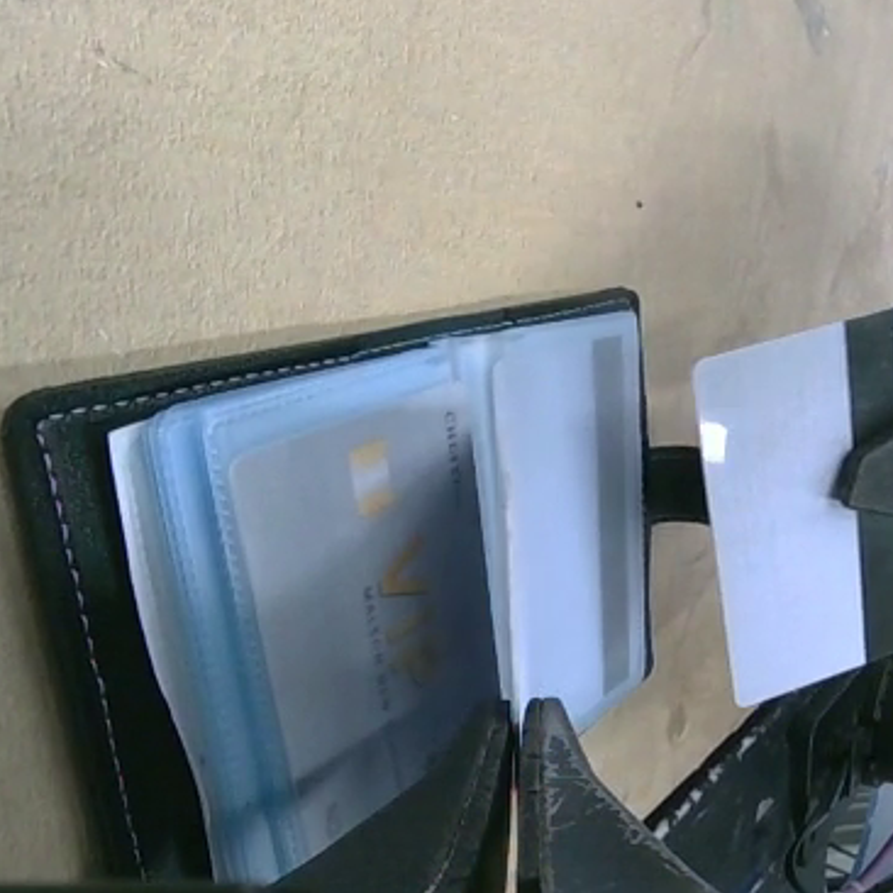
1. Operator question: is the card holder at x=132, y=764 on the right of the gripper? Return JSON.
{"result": false}
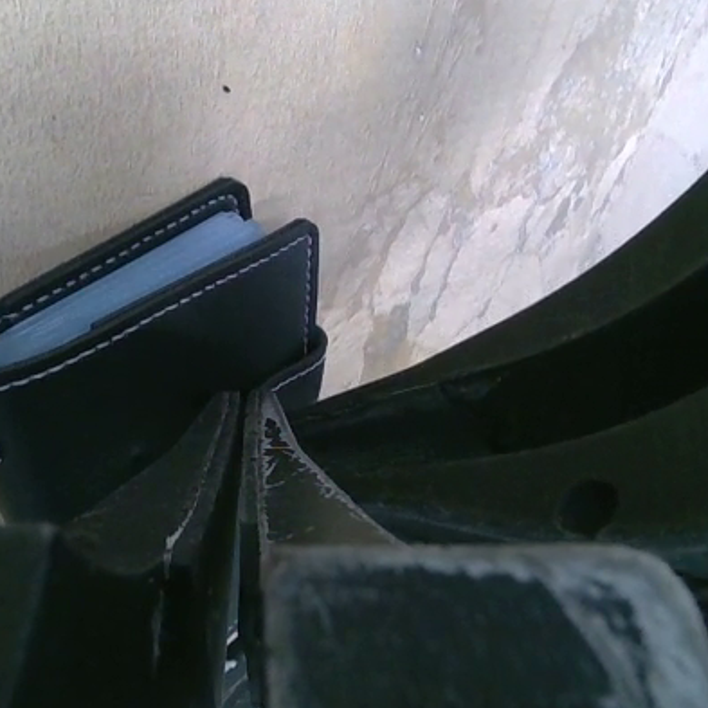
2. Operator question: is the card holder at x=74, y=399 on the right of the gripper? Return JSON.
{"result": false}
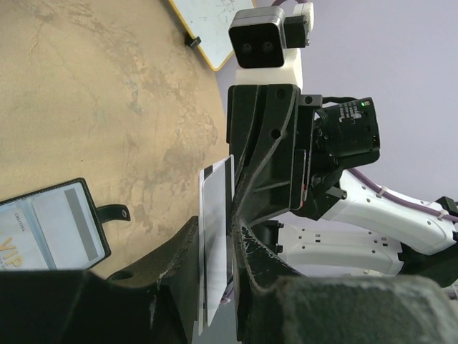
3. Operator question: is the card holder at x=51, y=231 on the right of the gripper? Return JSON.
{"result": false}
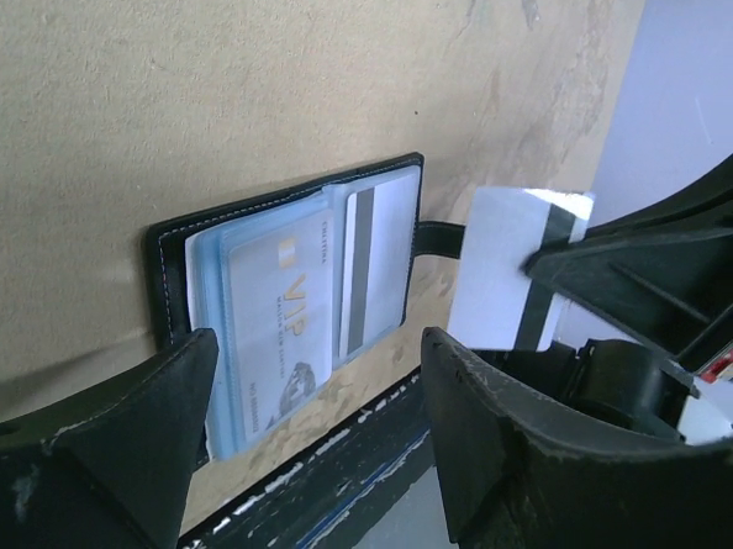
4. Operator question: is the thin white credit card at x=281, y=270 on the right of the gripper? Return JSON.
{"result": false}
